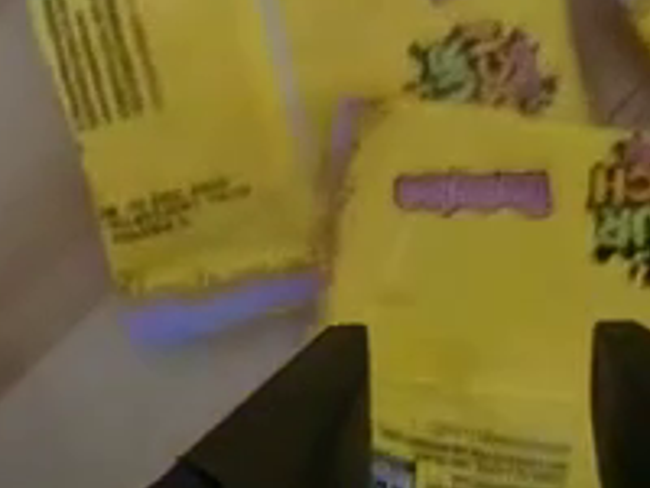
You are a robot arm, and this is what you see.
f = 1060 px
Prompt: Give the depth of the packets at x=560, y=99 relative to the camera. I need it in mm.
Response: Depth: 161 mm.

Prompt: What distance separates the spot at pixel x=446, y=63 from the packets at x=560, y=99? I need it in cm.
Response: Straight line: 1.9 cm.

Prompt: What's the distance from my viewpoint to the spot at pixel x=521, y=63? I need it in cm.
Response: 16.0 cm from the camera.

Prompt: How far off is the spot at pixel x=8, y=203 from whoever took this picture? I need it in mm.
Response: Around 180 mm.

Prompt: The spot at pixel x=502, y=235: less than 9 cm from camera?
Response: No.

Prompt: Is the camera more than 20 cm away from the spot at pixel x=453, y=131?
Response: No.

